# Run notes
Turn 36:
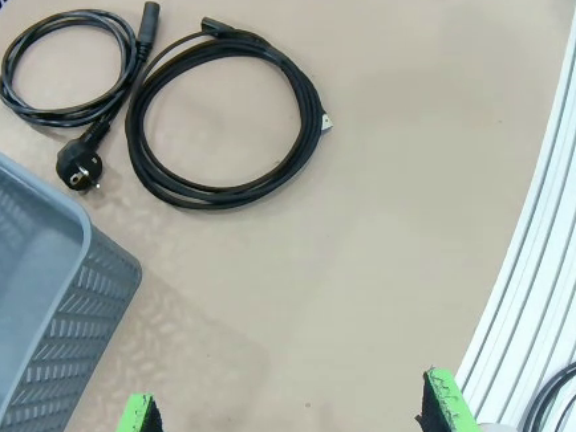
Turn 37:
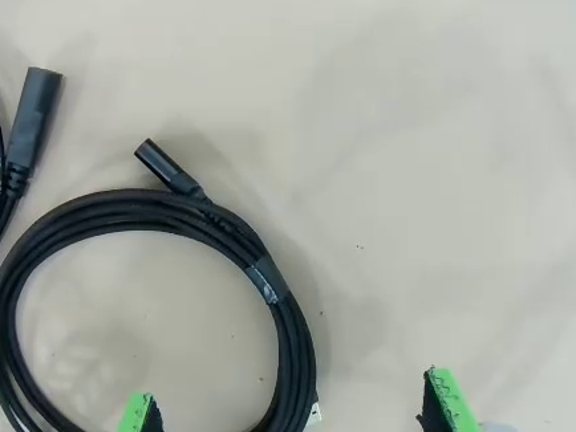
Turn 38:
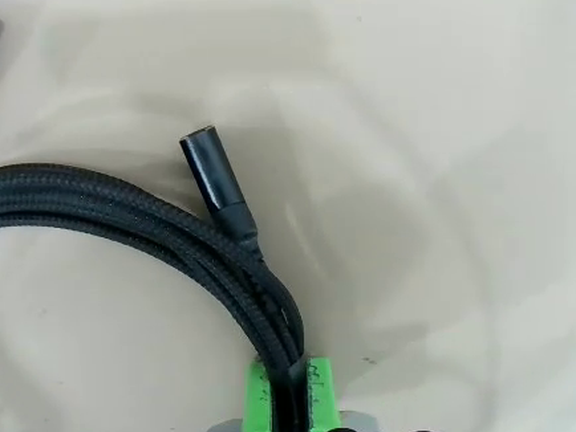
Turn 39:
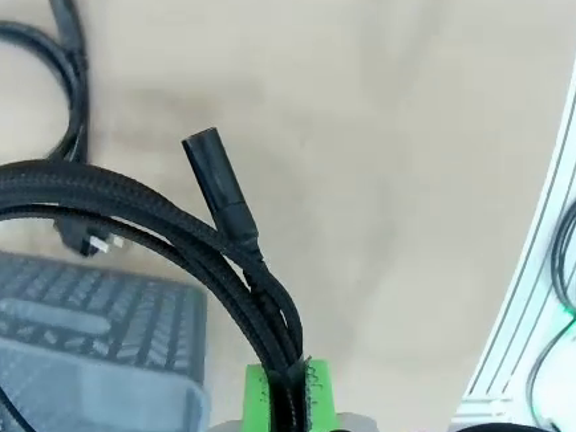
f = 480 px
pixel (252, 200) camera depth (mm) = 355
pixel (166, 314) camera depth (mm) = 321
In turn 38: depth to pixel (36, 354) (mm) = 151
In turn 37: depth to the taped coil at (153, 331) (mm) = 228
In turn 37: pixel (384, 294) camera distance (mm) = 237
